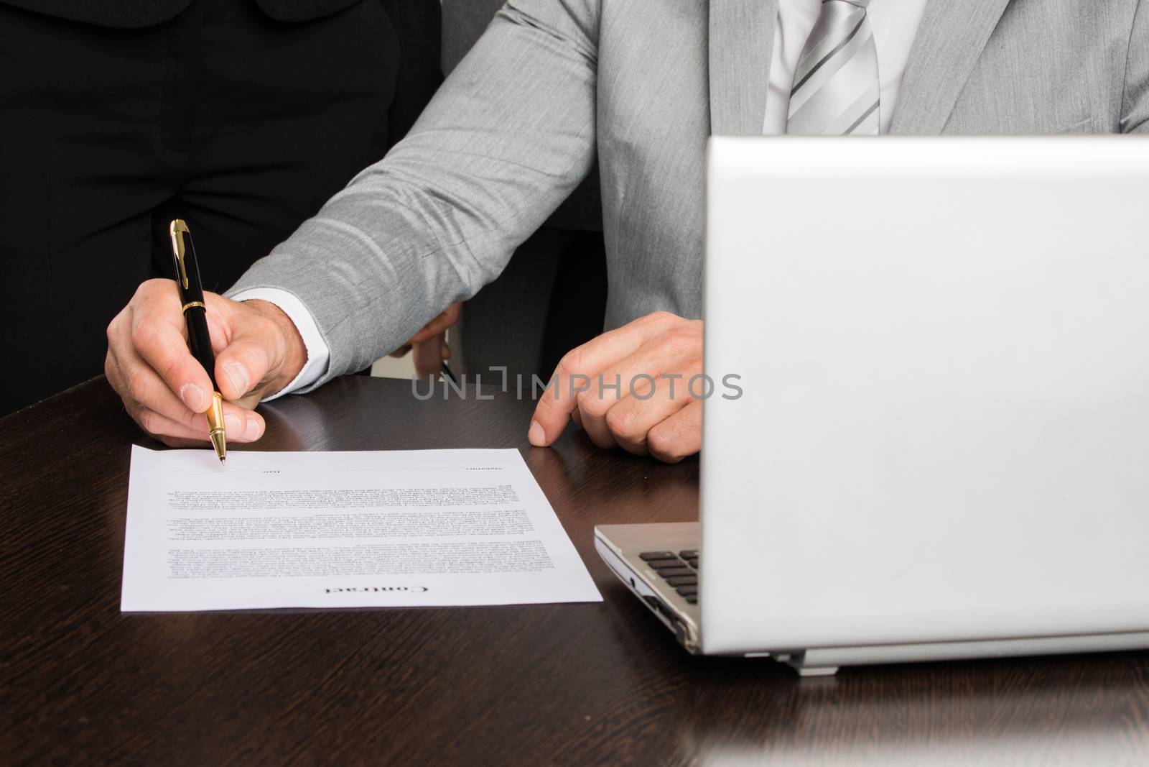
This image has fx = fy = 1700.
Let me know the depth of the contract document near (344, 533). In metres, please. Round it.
~0.77 metres
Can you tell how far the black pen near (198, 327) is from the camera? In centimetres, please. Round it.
~90 centimetres
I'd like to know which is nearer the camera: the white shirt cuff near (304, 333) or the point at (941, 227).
the point at (941, 227)
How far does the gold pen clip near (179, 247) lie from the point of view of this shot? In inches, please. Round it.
~36 inches
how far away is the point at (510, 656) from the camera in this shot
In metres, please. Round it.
~0.68 metres
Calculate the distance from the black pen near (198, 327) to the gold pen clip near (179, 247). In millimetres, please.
~51 millimetres
